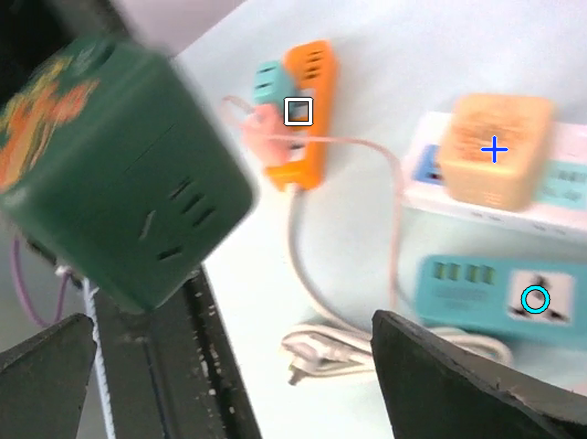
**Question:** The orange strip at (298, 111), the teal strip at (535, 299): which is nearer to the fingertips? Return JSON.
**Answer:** {"result": "teal strip"}

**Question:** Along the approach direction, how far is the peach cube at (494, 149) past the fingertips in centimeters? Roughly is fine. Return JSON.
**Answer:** {"result_cm": 16}

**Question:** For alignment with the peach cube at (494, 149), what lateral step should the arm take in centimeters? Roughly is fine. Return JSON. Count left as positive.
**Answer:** {"left_cm": -16}

